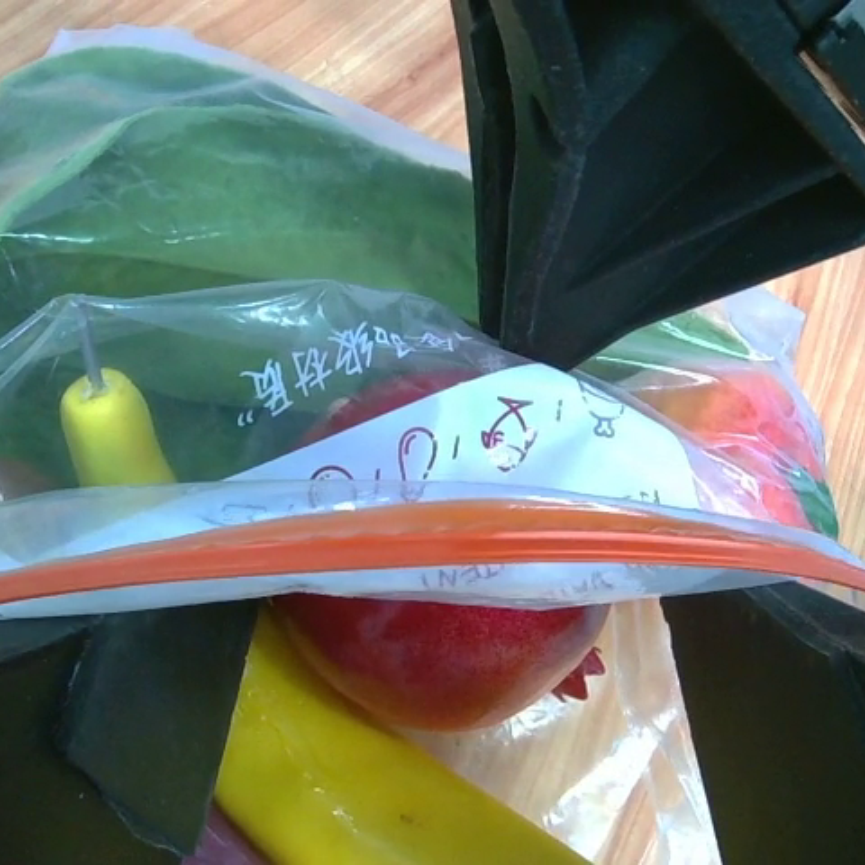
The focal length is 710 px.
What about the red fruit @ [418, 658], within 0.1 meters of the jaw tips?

yes

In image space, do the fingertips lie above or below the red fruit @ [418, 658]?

above

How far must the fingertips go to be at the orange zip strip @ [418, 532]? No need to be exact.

3 inches

